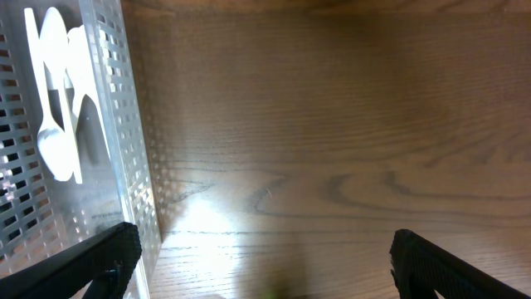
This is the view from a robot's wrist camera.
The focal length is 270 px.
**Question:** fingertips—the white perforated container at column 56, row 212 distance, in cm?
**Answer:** approx. 30.1 cm

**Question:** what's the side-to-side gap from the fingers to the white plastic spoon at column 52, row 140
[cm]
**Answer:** 21.1 cm left

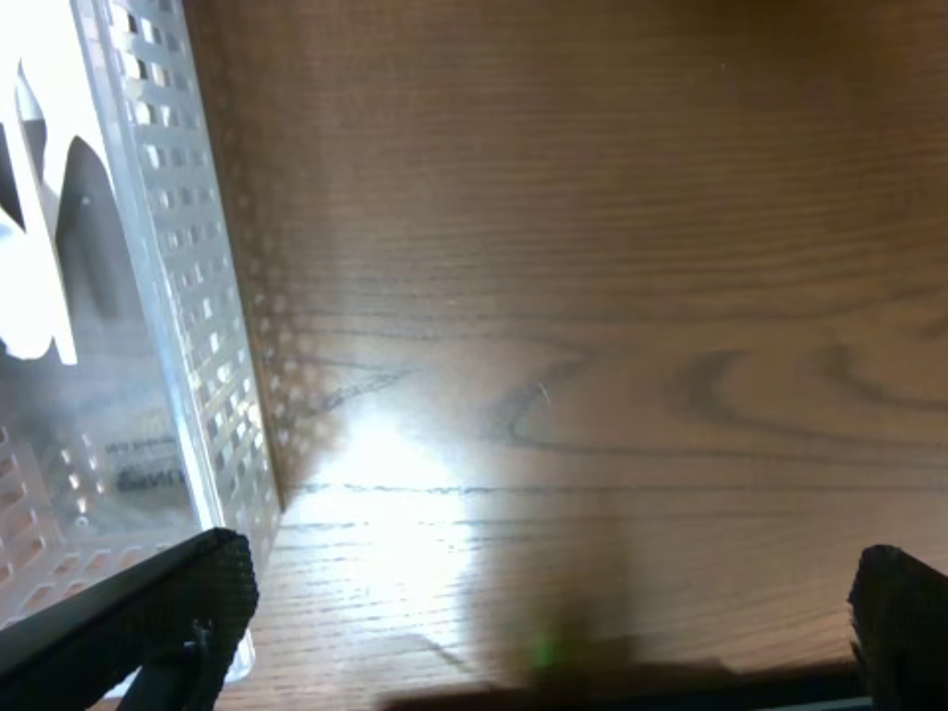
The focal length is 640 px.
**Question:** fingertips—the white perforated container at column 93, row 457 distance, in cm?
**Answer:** approx. 28.4 cm

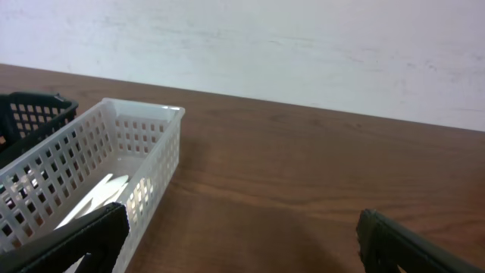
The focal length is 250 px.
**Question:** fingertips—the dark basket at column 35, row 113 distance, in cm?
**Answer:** approx. 39.1 cm

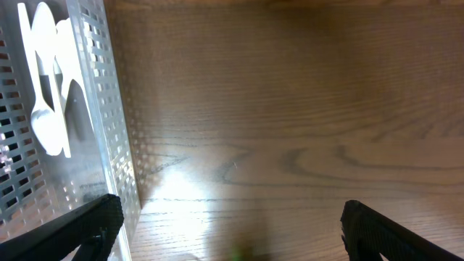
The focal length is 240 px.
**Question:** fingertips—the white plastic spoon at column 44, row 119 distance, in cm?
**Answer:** approx. 27.5 cm

